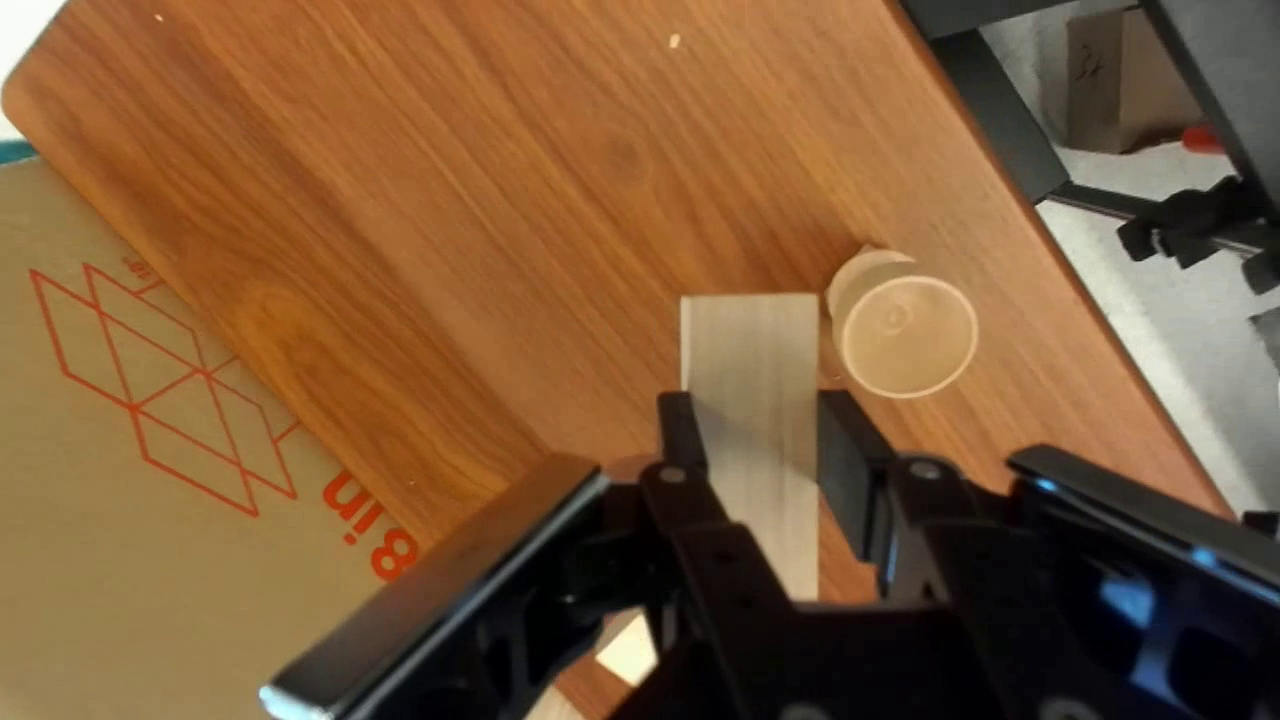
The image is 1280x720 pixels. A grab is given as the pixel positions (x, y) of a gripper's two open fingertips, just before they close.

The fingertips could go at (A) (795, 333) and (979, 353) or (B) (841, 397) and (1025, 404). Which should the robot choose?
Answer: A

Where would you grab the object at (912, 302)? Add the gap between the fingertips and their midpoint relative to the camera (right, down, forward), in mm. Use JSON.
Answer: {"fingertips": [[817, 364], [971, 262]], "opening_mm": 69, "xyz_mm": [100, -18, 291]}

